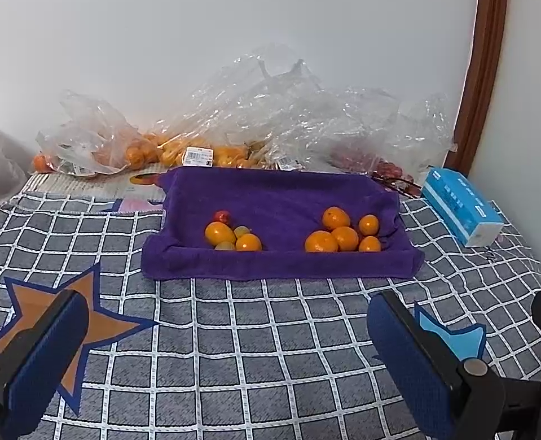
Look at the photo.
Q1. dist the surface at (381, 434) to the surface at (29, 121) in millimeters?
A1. approximately 795 mm

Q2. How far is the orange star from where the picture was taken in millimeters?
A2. approximately 322 mm

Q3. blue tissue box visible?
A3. yep

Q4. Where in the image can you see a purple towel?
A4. (279, 199)

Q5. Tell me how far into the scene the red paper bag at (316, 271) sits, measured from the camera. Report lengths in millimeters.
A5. The camera can't see the red paper bag from here.

